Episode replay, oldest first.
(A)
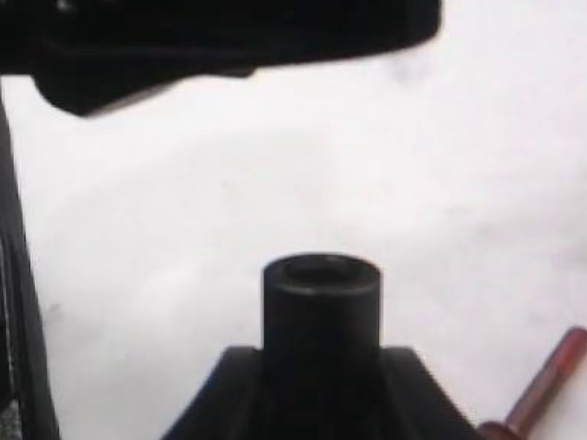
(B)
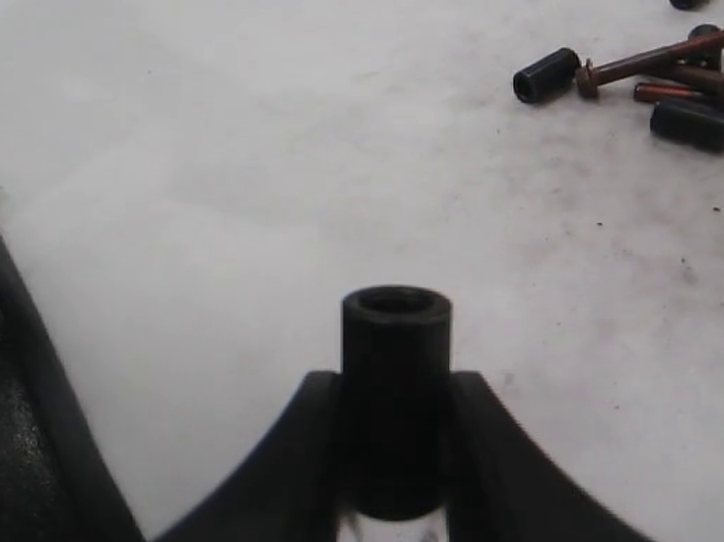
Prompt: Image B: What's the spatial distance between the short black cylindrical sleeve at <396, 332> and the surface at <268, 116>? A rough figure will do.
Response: 30 centimeters

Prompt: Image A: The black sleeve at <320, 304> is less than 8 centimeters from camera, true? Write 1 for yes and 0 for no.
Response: 0

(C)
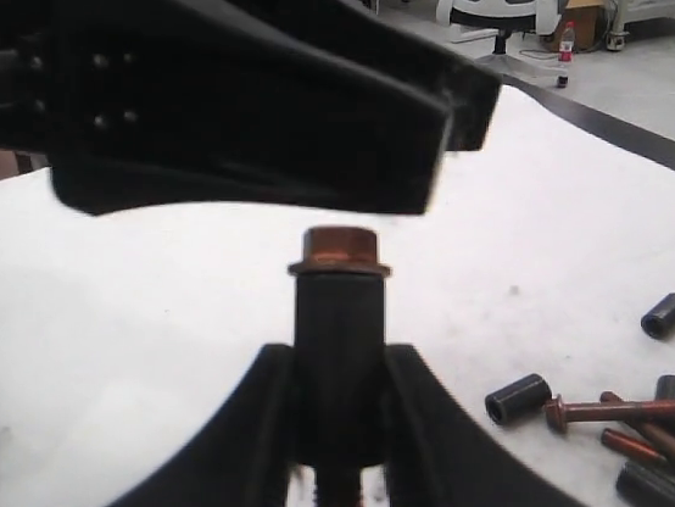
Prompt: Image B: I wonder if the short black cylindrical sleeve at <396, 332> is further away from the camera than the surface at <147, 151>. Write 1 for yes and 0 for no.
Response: 0

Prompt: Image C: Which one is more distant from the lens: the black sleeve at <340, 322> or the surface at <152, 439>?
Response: The farther one is the surface at <152, 439>.

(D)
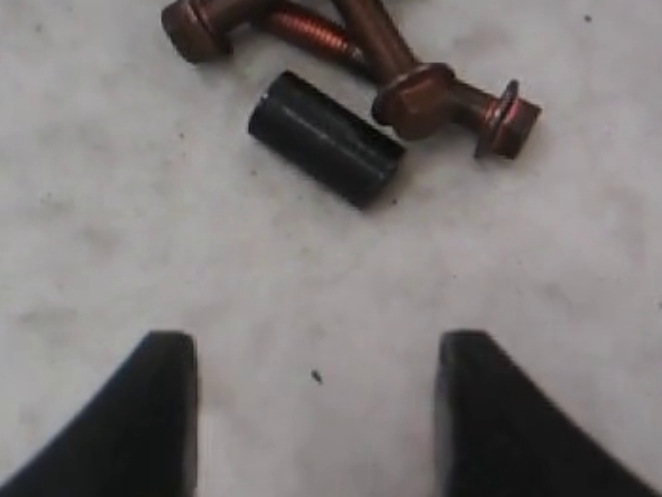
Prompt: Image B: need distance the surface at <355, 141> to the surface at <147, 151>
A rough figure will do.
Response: Straight line: 11 centimeters.

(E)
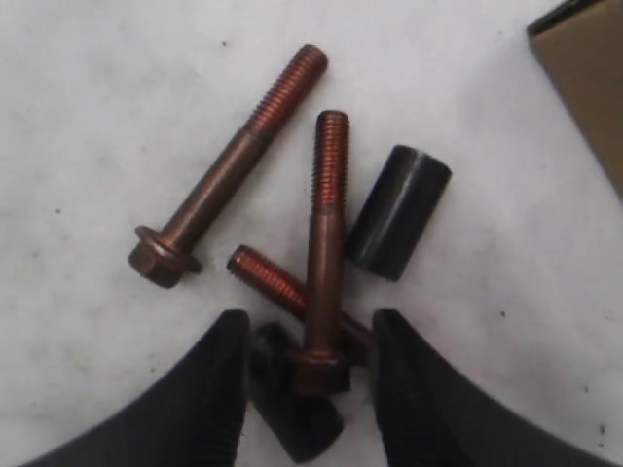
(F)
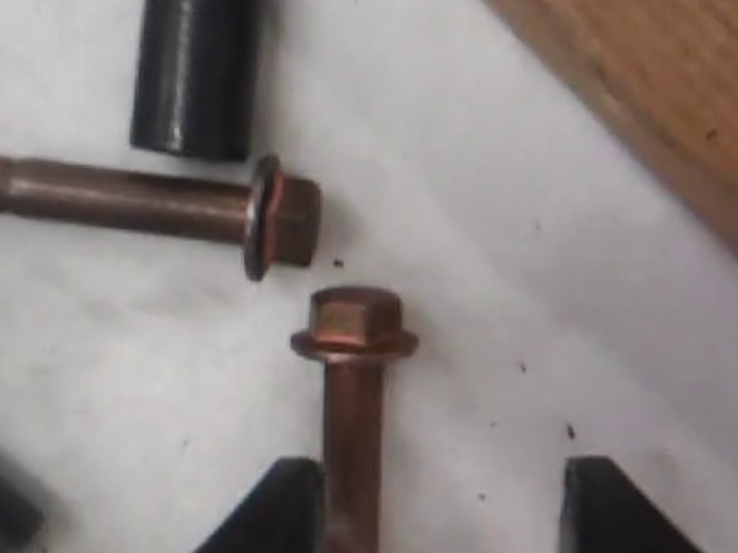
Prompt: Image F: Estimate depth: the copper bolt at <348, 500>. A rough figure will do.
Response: 14 centimeters or so.

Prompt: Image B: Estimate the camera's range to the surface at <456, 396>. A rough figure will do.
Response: Around 11 centimeters.

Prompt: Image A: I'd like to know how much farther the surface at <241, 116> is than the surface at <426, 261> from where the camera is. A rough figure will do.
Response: Roughly 16 centimeters farther from the camera.

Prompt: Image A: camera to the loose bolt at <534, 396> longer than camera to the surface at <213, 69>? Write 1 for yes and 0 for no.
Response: 1

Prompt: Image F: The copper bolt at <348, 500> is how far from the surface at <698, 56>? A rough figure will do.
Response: That's roughly 10 centimeters.

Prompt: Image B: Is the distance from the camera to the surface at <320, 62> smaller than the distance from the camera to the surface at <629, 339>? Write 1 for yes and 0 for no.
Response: 0

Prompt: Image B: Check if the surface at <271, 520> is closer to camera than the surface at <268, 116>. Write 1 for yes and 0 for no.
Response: 1

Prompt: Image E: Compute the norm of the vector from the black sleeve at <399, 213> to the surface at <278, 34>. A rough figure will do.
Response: About 6 centimeters, straight-line.

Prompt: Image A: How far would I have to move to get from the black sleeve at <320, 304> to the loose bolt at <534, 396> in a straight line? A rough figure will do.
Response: That's roughly 19 centimeters.

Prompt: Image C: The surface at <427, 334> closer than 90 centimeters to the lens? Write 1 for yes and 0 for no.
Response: 1

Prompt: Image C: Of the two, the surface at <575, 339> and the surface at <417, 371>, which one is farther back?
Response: Farther: the surface at <575, 339>

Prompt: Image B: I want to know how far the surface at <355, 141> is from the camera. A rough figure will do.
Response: 35 centimeters, roughly.

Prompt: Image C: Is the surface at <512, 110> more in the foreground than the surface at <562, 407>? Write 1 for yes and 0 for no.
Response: 0

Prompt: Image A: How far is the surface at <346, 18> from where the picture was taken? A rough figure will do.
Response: Close to 10 centimeters.

